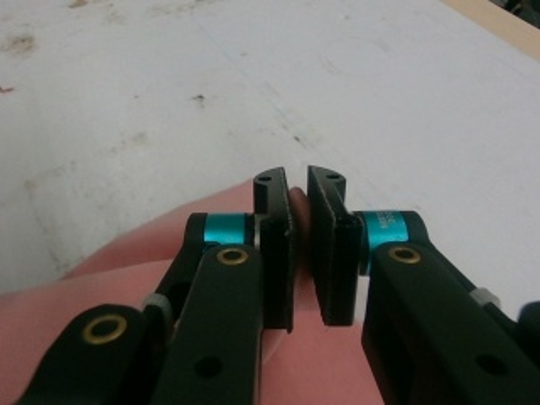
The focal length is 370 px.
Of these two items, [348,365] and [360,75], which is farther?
[360,75]

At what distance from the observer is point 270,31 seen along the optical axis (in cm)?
29.9

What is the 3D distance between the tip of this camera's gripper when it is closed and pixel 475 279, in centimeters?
12.7

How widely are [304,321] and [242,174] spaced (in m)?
0.092

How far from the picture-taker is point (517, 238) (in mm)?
201

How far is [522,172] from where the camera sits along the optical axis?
0.226m

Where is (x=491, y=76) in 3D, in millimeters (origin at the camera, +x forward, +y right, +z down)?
(275, 165, -93)

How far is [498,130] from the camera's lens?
0.245 meters

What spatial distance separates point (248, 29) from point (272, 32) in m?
0.020

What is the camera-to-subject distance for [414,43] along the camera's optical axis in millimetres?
295

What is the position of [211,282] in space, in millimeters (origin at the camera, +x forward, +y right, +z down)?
(65, -10, 14)

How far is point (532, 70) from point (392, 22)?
0.368 ft

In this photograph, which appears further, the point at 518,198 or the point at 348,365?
the point at 518,198

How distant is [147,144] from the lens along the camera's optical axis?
22.6 cm

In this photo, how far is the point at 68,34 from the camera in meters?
0.289

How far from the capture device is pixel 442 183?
0.718 ft

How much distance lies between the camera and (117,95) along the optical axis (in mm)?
251

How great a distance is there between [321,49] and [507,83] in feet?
0.453

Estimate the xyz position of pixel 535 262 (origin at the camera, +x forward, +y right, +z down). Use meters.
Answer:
(0.194, 0.138, 0.031)

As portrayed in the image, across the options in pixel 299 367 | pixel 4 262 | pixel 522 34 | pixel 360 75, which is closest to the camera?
pixel 299 367

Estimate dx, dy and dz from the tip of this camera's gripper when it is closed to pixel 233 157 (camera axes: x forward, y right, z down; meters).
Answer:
(0.110, -0.028, -0.034)

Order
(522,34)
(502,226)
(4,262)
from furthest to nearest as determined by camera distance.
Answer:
(522,34) → (502,226) → (4,262)

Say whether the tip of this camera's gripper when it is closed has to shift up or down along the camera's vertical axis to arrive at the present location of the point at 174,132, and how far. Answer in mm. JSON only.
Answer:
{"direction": "up", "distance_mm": 51}

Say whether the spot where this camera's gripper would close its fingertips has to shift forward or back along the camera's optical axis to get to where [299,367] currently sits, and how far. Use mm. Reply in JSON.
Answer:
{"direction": "forward", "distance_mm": 44}

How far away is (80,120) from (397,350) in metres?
0.239

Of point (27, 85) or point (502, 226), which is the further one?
point (27, 85)

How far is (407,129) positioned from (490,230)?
8.0 cm
